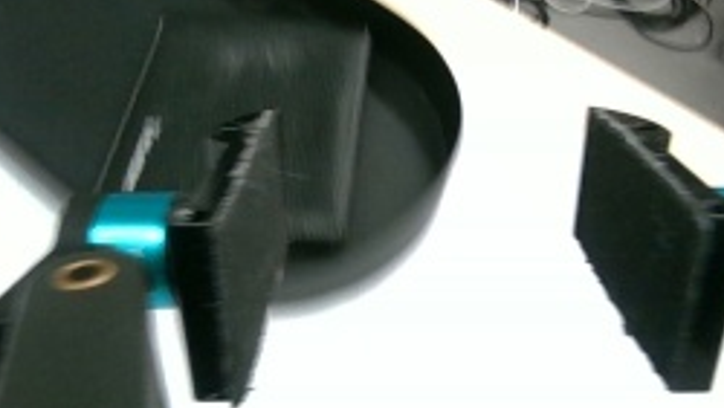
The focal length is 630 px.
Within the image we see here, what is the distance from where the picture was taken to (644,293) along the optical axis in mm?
91

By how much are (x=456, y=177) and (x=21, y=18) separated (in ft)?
0.720

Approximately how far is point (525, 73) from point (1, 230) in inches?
9.32

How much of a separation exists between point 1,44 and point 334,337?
209 millimetres

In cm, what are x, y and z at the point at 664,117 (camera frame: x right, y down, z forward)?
(15.4, -4.4, 31.3)

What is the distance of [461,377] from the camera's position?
0.215m

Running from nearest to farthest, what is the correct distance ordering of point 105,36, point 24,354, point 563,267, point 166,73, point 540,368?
point 24,354
point 540,368
point 563,267
point 166,73
point 105,36

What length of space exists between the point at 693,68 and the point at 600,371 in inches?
48.72

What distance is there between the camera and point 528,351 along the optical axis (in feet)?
0.728

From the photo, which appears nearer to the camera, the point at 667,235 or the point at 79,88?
the point at 667,235

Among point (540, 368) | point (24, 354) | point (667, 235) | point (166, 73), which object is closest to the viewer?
point (24, 354)

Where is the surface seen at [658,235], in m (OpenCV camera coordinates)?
(0.042, 0.004, 0.087)

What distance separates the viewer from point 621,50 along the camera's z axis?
126.9 centimetres

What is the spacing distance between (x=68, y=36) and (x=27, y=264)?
12.2cm

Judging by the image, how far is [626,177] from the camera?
95mm

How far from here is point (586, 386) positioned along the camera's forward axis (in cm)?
21.6

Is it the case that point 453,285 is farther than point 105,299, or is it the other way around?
point 453,285

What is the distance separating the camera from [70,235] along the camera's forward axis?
8.4cm

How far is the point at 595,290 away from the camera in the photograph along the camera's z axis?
0.237 m

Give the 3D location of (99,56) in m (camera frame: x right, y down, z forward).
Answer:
(-0.120, -0.068, 0.291)

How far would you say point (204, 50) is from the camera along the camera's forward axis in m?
0.271

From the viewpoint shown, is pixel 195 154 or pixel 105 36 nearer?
pixel 195 154

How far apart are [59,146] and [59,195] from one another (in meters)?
0.049
